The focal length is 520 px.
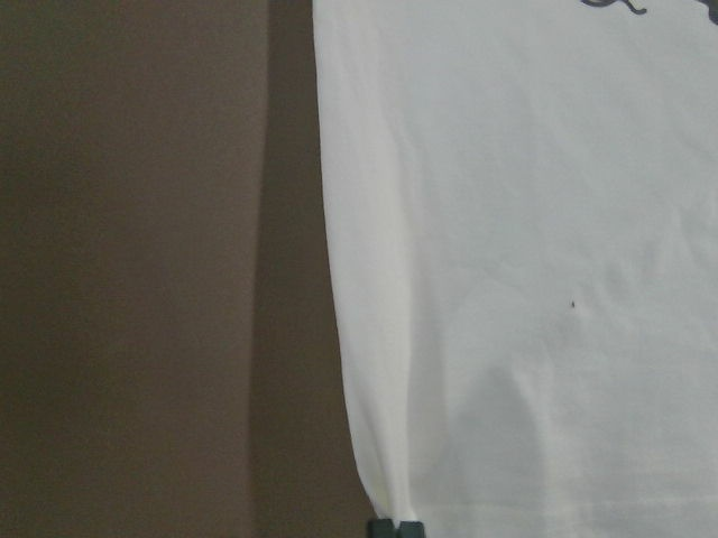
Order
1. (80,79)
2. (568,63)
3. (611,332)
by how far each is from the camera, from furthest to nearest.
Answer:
(568,63) > (611,332) > (80,79)

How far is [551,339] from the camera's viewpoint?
227mm

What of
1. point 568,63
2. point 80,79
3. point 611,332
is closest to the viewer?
point 80,79

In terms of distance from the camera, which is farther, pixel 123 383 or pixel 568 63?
pixel 568 63

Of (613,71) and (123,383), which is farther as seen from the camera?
(613,71)

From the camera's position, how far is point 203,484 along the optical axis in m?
0.191

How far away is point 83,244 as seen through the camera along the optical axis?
19.8 centimetres

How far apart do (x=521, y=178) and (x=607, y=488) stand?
0.140 metres

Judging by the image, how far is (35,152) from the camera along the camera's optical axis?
0.200m

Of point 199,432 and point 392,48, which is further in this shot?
point 392,48

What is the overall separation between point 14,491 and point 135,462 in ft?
0.131

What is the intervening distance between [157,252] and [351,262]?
0.076 meters

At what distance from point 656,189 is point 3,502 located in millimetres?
305

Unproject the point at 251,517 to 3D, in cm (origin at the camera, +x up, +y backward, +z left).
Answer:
(-9.1, -19.2, 4.0)

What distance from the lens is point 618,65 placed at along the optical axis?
269 millimetres

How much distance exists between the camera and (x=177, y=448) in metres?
0.191

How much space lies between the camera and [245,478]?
0.194 metres

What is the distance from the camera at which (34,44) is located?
0.683ft

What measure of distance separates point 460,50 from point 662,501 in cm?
22.1

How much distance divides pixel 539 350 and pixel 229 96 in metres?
0.171

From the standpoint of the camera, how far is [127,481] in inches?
7.32

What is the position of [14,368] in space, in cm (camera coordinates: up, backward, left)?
(-3.4, -18.5, 12.3)

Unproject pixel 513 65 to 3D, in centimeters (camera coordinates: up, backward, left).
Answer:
(10.1, -25.4, -7.5)
